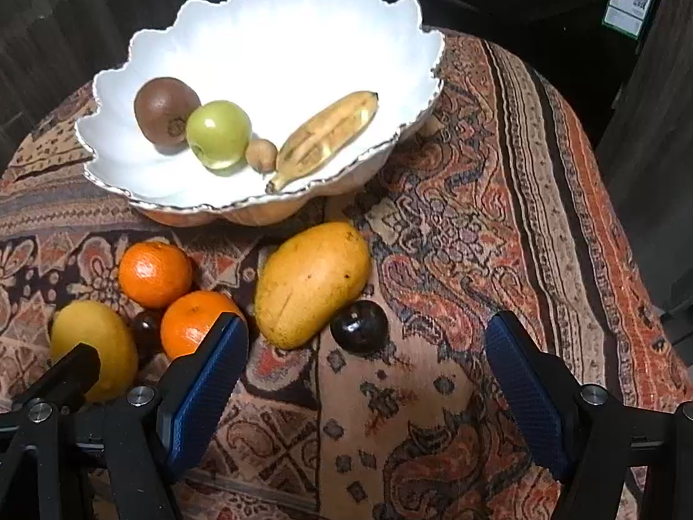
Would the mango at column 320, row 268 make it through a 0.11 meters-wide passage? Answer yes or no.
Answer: Yes
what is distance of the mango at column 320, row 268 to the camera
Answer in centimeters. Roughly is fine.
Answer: From the lens, the mango at column 320, row 268 is about 19 centimeters away.
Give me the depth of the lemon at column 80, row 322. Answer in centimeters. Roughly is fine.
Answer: Measured from the camera, the lemon at column 80, row 322 is 16 centimeters away.
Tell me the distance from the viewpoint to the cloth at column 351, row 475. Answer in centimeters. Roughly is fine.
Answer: The distance between the lens and the cloth at column 351, row 475 is 16 centimeters.
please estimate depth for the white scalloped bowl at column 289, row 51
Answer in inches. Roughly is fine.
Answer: Along the camera's viewing axis, the white scalloped bowl at column 289, row 51 is 13 inches out.
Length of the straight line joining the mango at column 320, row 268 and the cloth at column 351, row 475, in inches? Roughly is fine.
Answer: From the mango at column 320, row 268 to the cloth at column 351, row 475 it is 4 inches.
